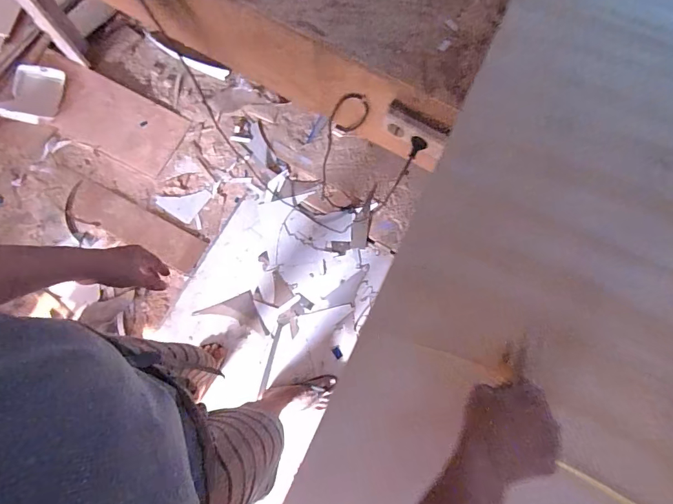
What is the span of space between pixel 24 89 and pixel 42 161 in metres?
0.262

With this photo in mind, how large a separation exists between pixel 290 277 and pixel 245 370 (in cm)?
35.0

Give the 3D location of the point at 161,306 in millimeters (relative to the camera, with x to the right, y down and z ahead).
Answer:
(-607, 191, 1356)

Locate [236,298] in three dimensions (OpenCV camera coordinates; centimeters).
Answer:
(-35.1, 16.4, 137.1)

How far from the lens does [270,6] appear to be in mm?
710

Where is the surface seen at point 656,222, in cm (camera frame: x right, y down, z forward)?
(45.6, -4.2, 54.1)

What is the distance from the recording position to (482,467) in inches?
14.95

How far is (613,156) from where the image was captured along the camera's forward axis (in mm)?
611

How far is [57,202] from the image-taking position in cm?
144.4

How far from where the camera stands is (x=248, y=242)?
4.650 ft

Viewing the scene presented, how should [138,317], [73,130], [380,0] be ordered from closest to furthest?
1. [380,0]
2. [138,317]
3. [73,130]

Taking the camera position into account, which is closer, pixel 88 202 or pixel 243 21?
pixel 243 21

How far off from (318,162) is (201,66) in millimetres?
582

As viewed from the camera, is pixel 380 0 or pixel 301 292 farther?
pixel 301 292

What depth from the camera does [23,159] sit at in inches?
56.85

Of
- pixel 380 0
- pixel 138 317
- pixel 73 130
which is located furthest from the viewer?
pixel 73 130

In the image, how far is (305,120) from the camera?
4.902ft

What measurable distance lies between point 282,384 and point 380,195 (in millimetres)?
745

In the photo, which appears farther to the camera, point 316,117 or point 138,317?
point 316,117

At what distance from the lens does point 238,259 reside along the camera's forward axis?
1.405 meters

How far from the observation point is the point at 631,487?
1.600 feet

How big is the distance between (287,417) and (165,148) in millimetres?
1072

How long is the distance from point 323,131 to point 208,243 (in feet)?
1.973
